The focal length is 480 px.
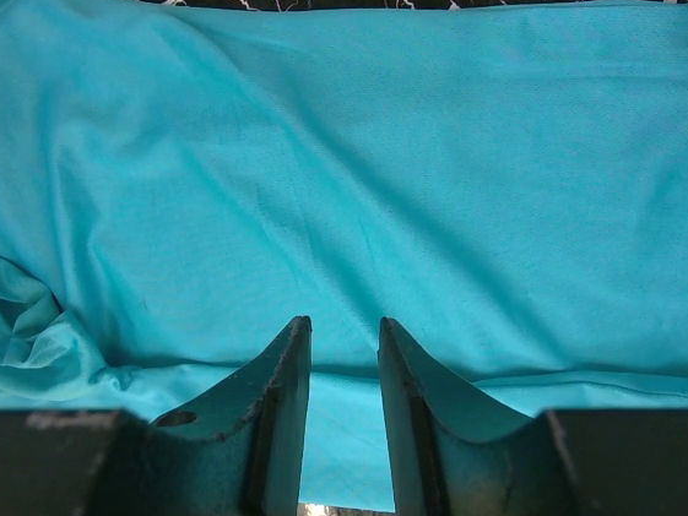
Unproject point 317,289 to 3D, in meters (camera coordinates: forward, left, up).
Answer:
(0.277, 0.015, -0.018)

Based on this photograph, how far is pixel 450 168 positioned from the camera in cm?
24.5

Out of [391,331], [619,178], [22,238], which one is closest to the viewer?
[391,331]

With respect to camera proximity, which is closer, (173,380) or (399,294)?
(399,294)

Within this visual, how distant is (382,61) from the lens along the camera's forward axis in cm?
23.4

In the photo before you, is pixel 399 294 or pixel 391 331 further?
pixel 399 294

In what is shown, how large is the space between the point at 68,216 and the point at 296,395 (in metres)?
0.236

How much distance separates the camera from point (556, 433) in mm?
33

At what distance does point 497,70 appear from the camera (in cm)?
22.7

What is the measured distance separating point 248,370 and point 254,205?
0.571 ft

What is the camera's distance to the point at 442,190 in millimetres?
250

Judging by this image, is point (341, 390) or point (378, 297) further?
point (341, 390)

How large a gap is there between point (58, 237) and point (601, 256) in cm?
30.5

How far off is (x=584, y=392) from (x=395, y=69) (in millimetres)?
203

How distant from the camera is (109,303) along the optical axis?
0.306m

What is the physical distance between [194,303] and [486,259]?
6.91 inches

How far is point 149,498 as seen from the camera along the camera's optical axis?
0.125 ft

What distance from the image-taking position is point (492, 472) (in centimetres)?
4.4

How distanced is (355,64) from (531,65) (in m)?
0.083

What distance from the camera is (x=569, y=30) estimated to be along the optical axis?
216mm

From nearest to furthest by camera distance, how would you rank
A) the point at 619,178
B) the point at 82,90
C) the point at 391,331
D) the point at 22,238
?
the point at 391,331 < the point at 619,178 < the point at 82,90 < the point at 22,238

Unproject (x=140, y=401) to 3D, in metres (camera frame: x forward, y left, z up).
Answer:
(0.315, 0.134, -0.095)

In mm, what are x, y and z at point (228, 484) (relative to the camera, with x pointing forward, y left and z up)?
(51, 12, -25)
